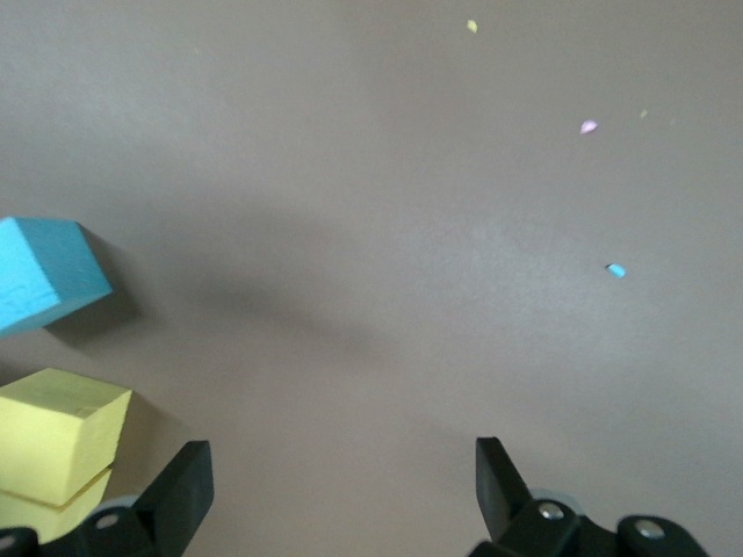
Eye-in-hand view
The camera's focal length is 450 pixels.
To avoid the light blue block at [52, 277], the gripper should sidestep right.
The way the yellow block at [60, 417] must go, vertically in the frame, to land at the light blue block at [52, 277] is up.
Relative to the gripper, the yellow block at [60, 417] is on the left.
